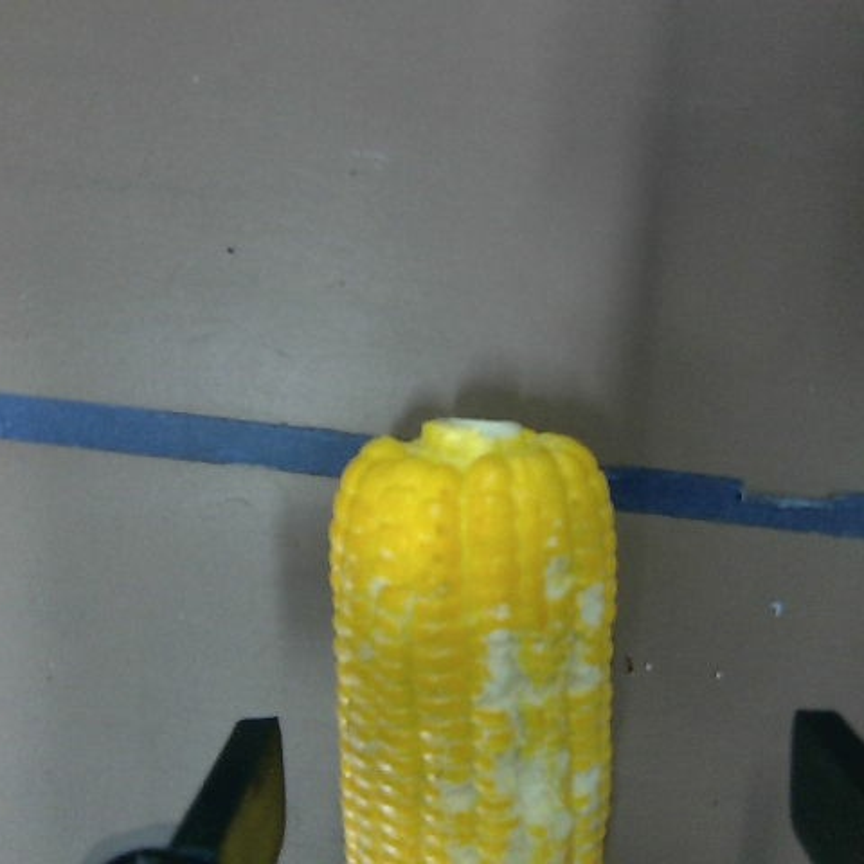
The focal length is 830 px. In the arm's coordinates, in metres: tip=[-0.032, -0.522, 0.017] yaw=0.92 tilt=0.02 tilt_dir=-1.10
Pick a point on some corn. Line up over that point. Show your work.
Corn: at (474, 540)
Where the gripper would land: (530, 734)
Error right in the image ~ -0.010 m
Error up in the image ~ 0.045 m
Image right, in the arm's axes = (cos(yaw), sin(yaw)) = (cos(0.92), sin(0.92)) = (0.606, 0.796)
Image up, in the arm's axes = (-sin(yaw), cos(yaw)) = (-0.796, 0.606)
Move = error right * image right + error up * image up = -0.010 * (0.606, 0.796) + 0.045 * (-0.796, 0.606) = (-0.042, 0.019) m
Goal = tip + move = (-0.032, -0.522) + (-0.042, 0.019) = (-0.074, -0.503) m
Distance to move = sqrt((-0.042)**2 + 0.019**2) = 0.046 m
Lined up already (within 0.02 m)? 0.046 >= 0.02, so no
